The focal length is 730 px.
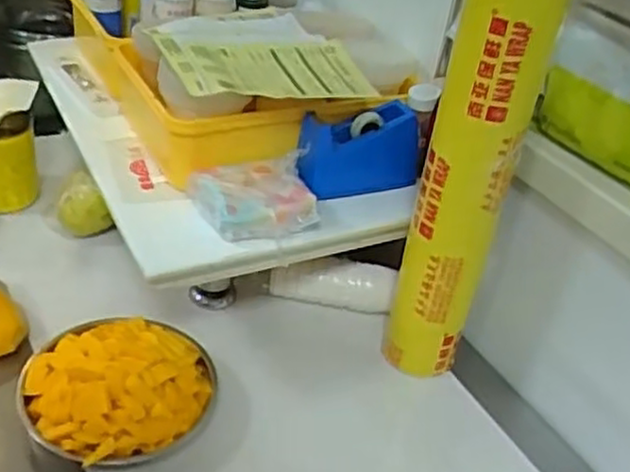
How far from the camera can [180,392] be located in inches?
27.68

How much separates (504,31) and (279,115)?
27.1 cm

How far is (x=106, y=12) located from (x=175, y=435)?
60.6cm

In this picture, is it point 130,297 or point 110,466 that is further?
point 130,297

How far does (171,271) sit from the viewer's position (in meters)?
0.69

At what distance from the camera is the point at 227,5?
3.126ft

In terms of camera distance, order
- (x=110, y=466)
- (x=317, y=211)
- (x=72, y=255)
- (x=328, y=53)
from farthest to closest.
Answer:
(x=72, y=255)
(x=328, y=53)
(x=317, y=211)
(x=110, y=466)

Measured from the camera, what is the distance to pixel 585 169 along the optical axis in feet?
2.30

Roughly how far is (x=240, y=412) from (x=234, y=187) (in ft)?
0.78

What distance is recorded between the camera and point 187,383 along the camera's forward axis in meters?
0.71

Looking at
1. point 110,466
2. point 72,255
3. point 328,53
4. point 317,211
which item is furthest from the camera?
point 72,255

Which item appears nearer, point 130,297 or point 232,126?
point 232,126

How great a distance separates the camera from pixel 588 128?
27.81 inches

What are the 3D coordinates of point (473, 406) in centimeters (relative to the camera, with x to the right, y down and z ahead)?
(17.5, 18.8, 80.2)

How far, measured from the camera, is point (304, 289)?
0.87 m

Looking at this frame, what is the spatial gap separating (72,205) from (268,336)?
307 millimetres

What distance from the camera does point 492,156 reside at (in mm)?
662

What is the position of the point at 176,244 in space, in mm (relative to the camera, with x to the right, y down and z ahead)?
(-134, 9, 696)

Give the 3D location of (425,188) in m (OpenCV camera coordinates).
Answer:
(0.109, -0.047, 0.714)

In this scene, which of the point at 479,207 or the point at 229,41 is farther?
the point at 229,41

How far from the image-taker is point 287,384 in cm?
80.6

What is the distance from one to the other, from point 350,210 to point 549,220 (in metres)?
0.21

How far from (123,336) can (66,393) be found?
8.8 centimetres
